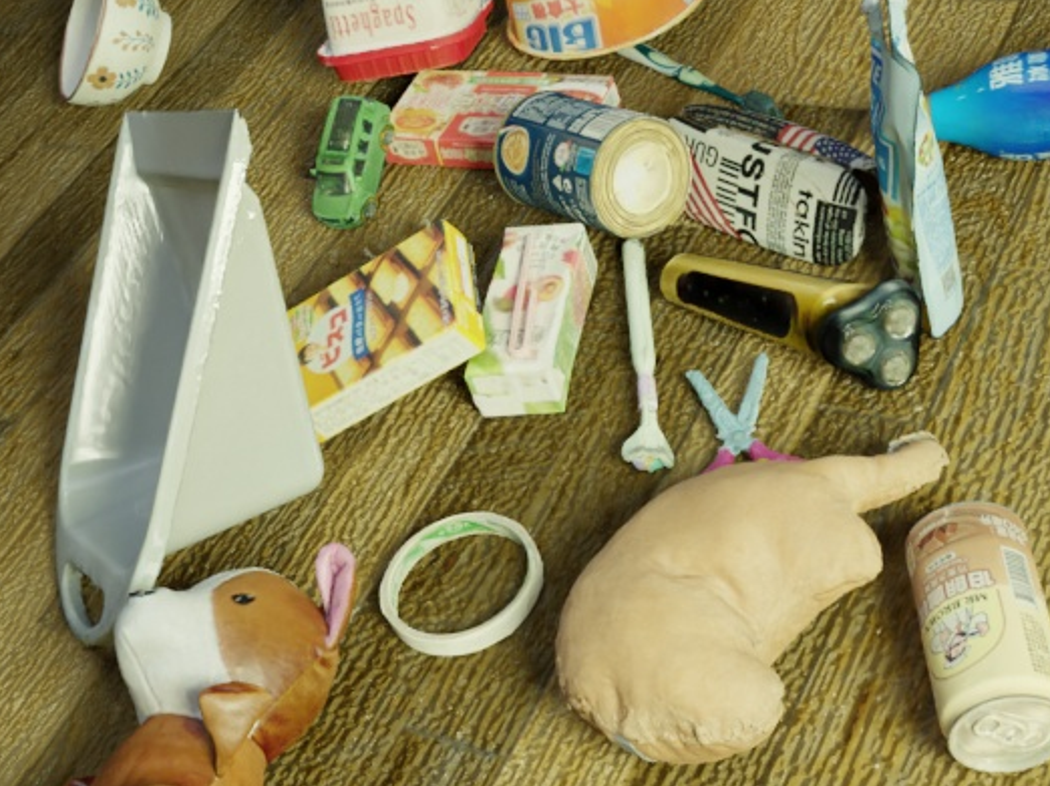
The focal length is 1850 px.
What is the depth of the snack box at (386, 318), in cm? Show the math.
Opposite edges: (300, 373), (475, 273)
Real size across the view ≈ 11.7 cm
Size in the image = √((475 − 300)² + (373 − 273)²) = 202 px
Depth = focal length × real size / size in the image = 1850 × 11.7 / 202 = 107.2 cm
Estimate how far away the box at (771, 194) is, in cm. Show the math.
Opposite edges: (670, 122), (873, 196)
Real size across the view ≈ 13.1 cm
Size in the image = √((873 − 670)² + (196 − 122)²) = 216 px
Depth = focal length × real size / size in the image = 1850 × 13.1 / 216 = 112.2 cm
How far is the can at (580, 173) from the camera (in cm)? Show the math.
Opposite edges: (501, 129), (688, 194)
Real size across the view ≈ 12.1 cm
Size in the image = √((688 − 501)² + (194 − 129)²) = 198 px
Depth = focal length × real size / size in the image = 1850 × 12.1 / 198 = 113.1 cm
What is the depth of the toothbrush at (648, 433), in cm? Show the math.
Opposite edges: (642, 242), (642, 471)
Real size across the view ≈ 13.2 cm
Size in the image = 471 − 242 = 229 px
Depth = focal length × real size / size in the image = 1850 × 13.2 / 229 = 106.6 cm
